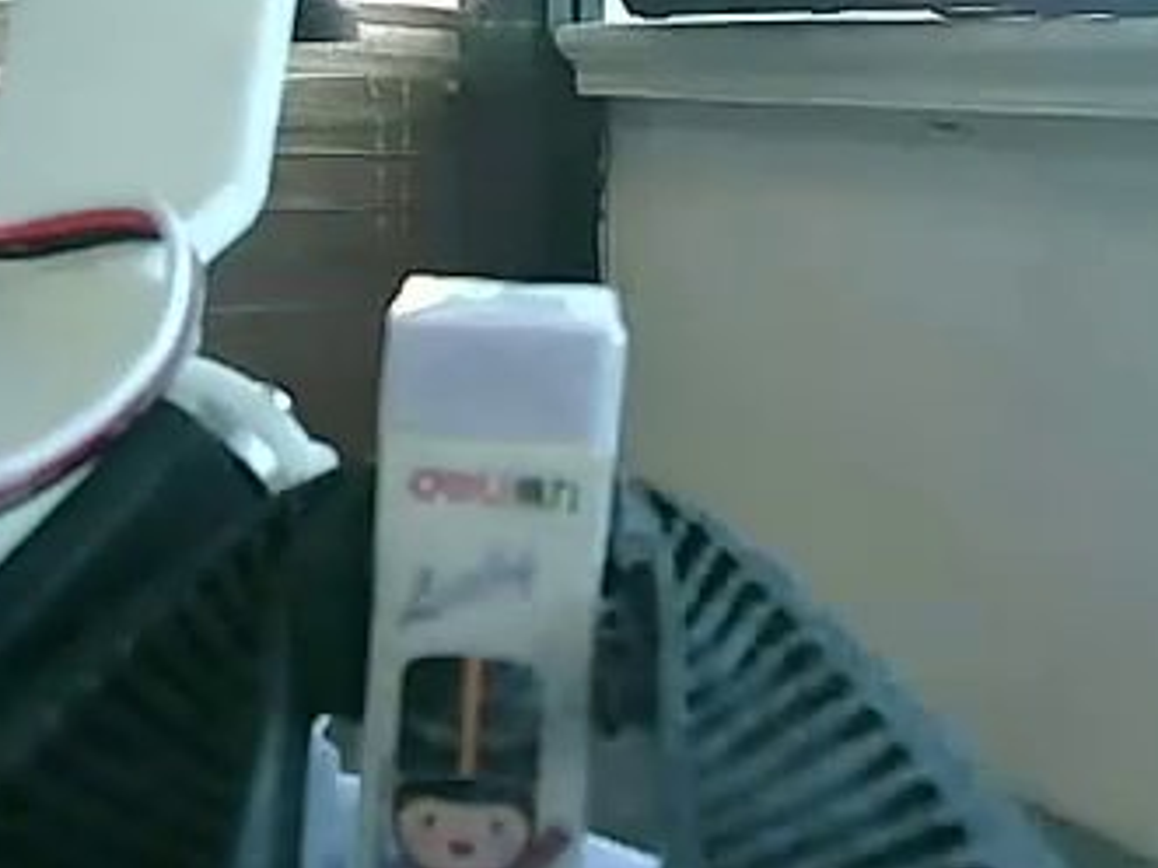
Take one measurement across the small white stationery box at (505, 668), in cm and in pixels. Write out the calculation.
Physical size ≈ 1.6 cm
Opposite edges: (369, 660), (593, 674)
Apparent size = √((593 − 369)² + (674 − 660)²) = 224 px
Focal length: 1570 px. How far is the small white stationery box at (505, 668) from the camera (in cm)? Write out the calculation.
Distance from the camera = focal length × physical size ÷ apparent size = 1570 × 1.6 ÷ 224 = 11.2 cm
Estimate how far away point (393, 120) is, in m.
0.690
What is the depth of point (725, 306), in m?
0.650
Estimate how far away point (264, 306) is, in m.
0.665
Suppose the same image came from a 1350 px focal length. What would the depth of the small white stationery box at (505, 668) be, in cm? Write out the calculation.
Distance from the camera = focal length × physical size ÷ apparent size = 1350 × 1.6 ÷ 224 = 9.6 cm
